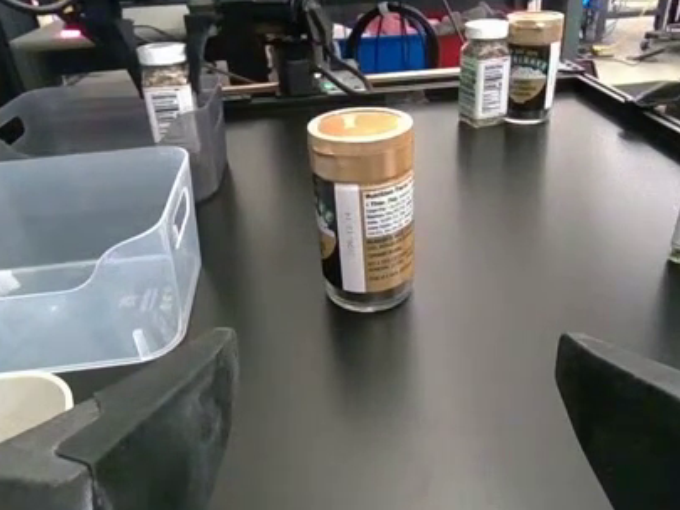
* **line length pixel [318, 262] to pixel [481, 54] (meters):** 0.344
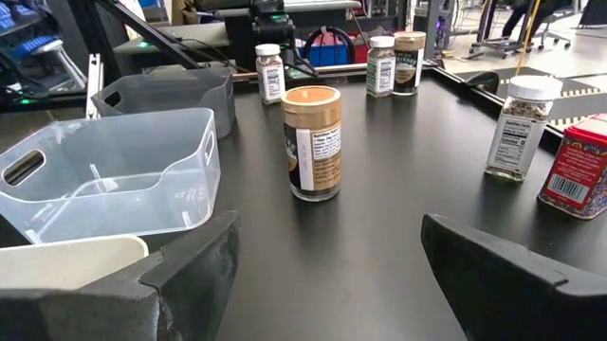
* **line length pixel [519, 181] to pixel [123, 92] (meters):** 0.614
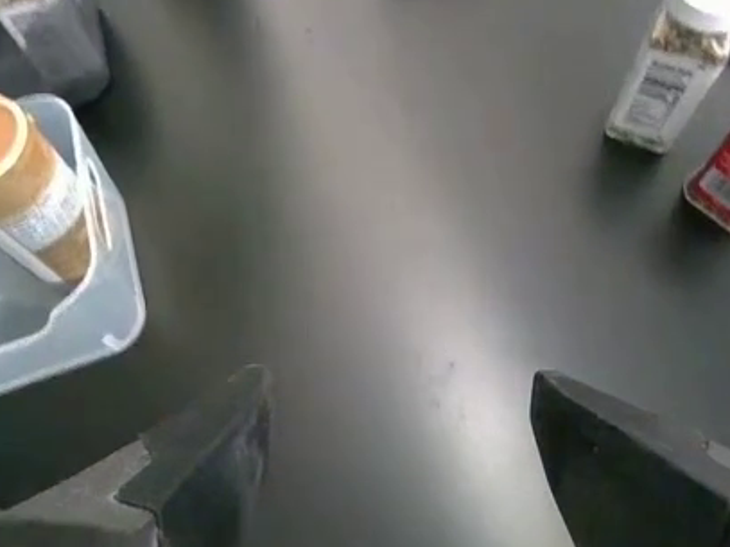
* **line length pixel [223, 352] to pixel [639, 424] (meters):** 0.295
